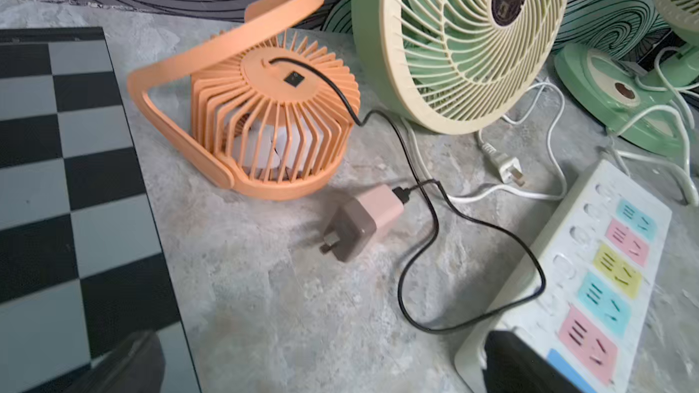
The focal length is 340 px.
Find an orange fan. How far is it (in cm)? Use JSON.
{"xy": [266, 143], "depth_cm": 22.3}
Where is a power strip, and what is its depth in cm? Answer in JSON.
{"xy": [599, 244], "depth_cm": 27.2}
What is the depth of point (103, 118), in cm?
21.1
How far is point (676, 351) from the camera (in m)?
0.27
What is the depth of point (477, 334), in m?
0.21
